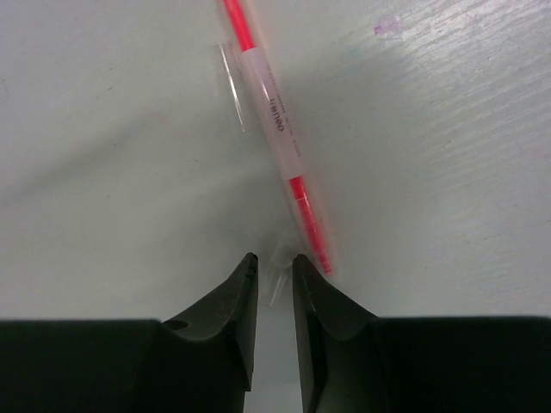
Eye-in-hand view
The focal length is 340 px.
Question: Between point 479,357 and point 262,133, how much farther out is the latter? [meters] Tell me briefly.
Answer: Around 0.103m deeper.

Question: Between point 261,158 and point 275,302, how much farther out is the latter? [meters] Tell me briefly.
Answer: Around 0.021m deeper.

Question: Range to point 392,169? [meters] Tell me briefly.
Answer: 0.128m from the camera.

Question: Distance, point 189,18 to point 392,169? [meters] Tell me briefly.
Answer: Estimated: 0.095m.

